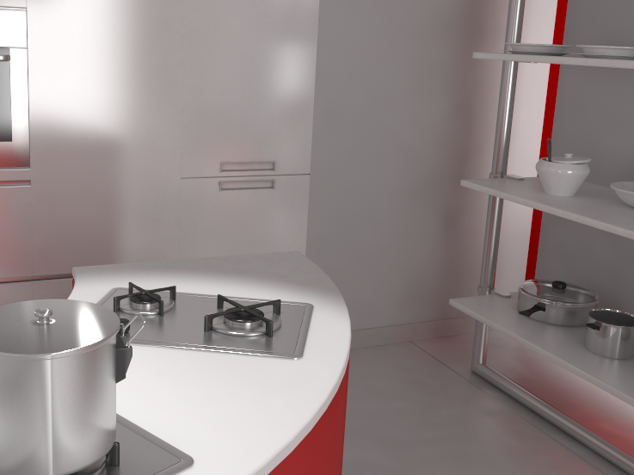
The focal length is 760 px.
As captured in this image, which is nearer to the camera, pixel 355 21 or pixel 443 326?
pixel 355 21

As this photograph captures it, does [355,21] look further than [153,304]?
Yes

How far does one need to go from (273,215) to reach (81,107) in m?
0.96

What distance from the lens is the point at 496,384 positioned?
11.1ft

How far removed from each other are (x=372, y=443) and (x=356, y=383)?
506 millimetres

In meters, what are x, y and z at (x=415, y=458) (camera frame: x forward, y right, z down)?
(2.80, 0.35, 0.79)

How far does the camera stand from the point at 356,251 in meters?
3.63

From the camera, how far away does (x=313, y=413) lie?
120 cm

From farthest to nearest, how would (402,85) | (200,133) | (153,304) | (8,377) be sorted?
1. (402,85)
2. (200,133)
3. (153,304)
4. (8,377)

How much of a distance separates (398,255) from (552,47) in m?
1.30

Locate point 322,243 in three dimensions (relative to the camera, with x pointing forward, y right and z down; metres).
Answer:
(3.53, 0.02, 0.02)

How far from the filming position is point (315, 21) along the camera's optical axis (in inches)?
128

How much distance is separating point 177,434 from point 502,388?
2479 millimetres

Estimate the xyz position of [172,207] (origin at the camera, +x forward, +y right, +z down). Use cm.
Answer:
(317, -61, -12)

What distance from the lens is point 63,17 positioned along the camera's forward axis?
9.16ft

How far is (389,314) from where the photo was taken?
3.80 metres

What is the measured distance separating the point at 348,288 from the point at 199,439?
8.46 feet

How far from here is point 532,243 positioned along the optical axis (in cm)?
407

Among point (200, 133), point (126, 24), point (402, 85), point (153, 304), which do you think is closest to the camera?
point (153, 304)

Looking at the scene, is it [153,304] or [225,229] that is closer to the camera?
[153,304]

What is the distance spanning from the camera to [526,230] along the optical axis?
4.05 m

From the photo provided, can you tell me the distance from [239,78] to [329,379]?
6.80ft

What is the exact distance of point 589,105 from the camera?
128 inches
